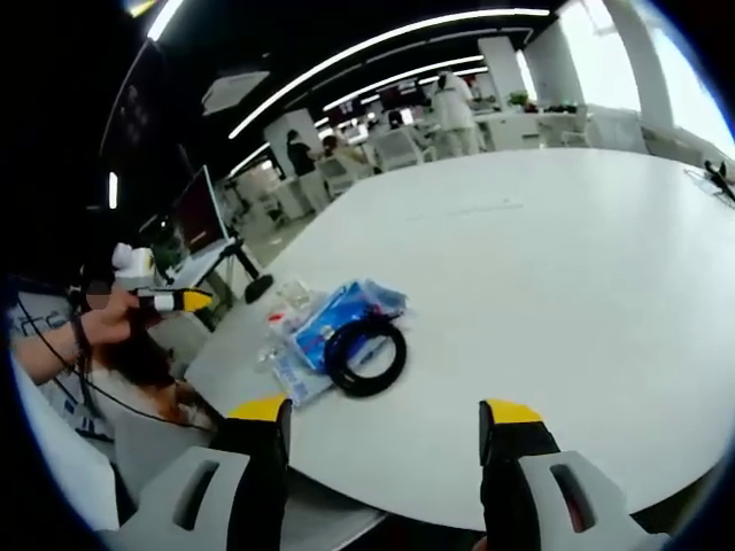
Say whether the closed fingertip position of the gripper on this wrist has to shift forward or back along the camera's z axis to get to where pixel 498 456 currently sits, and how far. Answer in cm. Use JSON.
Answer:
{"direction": "back", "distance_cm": 7.0}

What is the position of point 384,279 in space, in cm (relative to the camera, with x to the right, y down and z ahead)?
(0.9, -1.3, 43.4)

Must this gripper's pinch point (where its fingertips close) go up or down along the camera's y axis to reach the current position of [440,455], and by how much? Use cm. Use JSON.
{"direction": "down", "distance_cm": 10.2}

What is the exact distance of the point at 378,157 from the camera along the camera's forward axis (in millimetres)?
2835

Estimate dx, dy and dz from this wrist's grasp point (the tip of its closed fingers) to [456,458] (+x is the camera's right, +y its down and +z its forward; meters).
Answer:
(0.060, 0.102, 0.047)

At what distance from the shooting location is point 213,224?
0.564m

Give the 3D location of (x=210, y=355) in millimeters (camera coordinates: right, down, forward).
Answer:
(-403, 163, 462)

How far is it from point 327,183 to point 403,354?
3.082 metres

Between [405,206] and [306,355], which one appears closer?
[306,355]

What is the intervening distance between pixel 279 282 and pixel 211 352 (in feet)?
0.843

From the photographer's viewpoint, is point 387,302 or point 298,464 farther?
point 387,302

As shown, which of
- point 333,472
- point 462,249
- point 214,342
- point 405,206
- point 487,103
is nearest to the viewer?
point 333,472

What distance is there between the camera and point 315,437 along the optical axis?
24.0 cm

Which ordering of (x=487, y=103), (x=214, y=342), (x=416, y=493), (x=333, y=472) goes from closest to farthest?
(x=416, y=493), (x=333, y=472), (x=214, y=342), (x=487, y=103)

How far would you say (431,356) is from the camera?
0.276 m

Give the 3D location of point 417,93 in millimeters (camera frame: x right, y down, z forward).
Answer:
(502, -2552, 2426)

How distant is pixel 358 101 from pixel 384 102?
43.1 cm

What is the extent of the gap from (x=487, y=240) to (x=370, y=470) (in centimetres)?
40.0

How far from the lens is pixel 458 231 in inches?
18.28

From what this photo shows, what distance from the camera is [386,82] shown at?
360.7 centimetres

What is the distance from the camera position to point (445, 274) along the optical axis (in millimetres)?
379

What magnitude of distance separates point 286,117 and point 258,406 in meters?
5.579

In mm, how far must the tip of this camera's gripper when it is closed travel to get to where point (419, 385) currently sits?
140

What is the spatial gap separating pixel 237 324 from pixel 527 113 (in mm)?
3709

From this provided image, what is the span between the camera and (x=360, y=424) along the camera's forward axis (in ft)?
0.784

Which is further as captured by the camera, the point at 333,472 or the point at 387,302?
the point at 387,302

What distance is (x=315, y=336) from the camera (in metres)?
0.332
